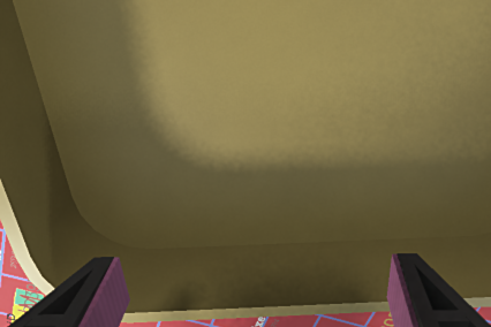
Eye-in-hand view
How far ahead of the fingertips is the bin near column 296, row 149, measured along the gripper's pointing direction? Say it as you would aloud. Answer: fourteen centimetres
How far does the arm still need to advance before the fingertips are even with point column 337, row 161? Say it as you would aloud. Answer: fourteen centimetres
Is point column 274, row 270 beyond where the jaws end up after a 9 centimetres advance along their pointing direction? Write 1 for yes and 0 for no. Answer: 1
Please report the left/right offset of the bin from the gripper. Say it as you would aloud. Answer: right one centimetre
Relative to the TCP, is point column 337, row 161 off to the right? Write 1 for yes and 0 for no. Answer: 1
